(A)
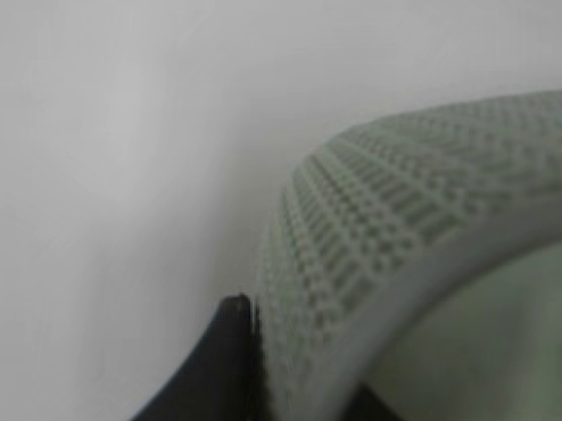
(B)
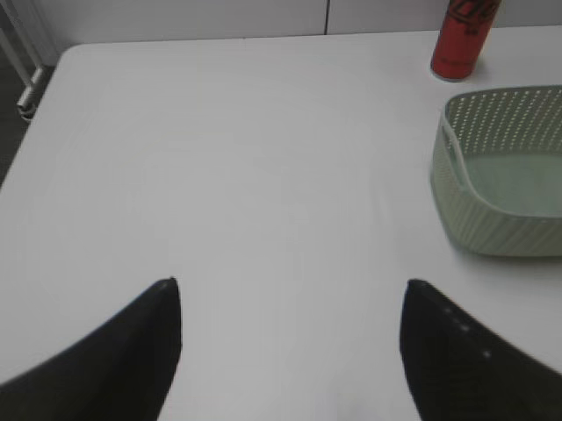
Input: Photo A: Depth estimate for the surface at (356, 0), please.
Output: Along the camera's viewing axis, the surface at (356, 0) is 0.231 meters out.
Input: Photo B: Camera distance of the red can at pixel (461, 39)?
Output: Measured from the camera, the red can at pixel (461, 39) is 0.574 meters away.
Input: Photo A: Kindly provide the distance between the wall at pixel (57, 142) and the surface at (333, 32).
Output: A string stretched from the wall at pixel (57, 142) to the surface at (333, 32) would measure 0.120 meters.
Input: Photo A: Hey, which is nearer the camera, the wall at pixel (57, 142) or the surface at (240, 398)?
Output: Weighing the wall at pixel (57, 142) against the surface at (240, 398) for camera distance, the nearer is the surface at (240, 398).
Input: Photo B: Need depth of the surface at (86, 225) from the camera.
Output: The surface at (86, 225) sits 0.452 meters from the camera.
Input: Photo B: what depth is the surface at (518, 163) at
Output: The distance between the lens and the surface at (518, 163) is 0.511 meters.
